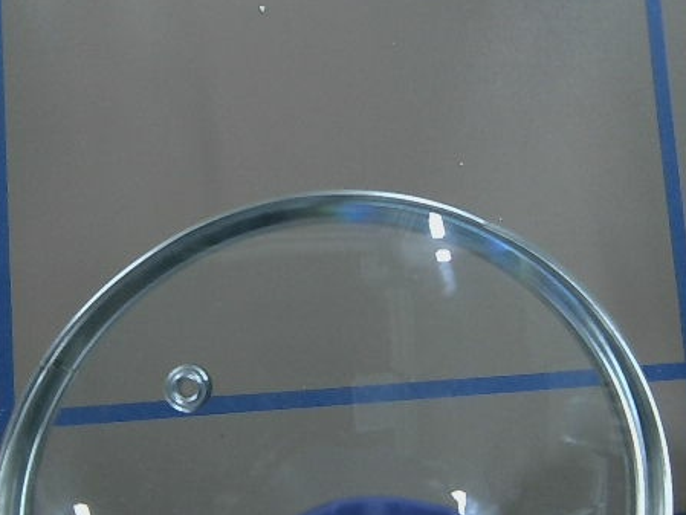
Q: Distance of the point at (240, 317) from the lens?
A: 39.9 cm.
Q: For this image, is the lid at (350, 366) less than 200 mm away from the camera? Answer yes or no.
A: No.
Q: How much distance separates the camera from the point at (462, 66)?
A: 42.6 cm.
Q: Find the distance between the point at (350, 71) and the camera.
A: 41.8 cm.
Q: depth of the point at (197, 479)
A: 36.6 cm.
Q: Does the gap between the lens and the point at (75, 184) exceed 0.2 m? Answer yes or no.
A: Yes.
